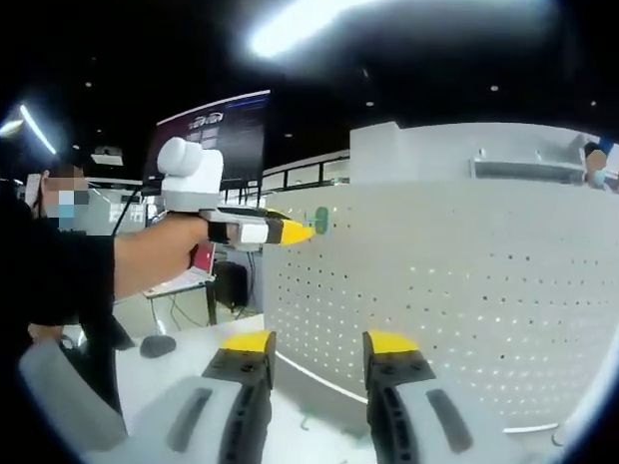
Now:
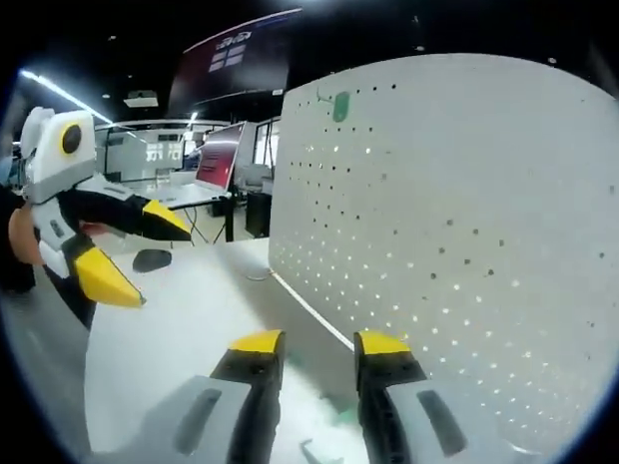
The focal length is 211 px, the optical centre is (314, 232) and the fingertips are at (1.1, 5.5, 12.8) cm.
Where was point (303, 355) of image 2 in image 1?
[316, 407]
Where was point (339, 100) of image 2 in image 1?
[319, 214]
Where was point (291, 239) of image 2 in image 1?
[286, 312]
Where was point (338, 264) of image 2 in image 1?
[332, 329]
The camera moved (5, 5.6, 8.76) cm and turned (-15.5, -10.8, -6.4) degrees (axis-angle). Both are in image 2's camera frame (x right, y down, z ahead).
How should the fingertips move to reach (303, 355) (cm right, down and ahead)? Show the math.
Same point in image 1: (316, 407)
Lens distortion: too large to triangulate
Depth by eye ~ 24.3 cm
Right of the camera ~ -1.4 cm
Down from the camera ~ 16.2 cm
From the fingertips = (right, down, depth) - fingertips = (-1.4, 16.2, 24.3) - (1.1, 5.5, 12.8) = (-2.5, 10.7, 11.5) cm
Would the fingertips close on that exact spot? no
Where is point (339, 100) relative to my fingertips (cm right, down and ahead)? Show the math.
Same point in image 1: (319, 214)
Lens distortion: too large to triangulate
Depth by eye ~ 23.4 cm
Right of the camera ~ 3.3 cm
Down from the camera ~ -17.2 cm
From the fingertips = (right, down, depth) - fingertips = (3.3, -17.2, 23.4) - (1.1, 5.5, 12.8) = (2.2, -22.7, 10.6) cm
Would the fingertips close on that exact spot? no
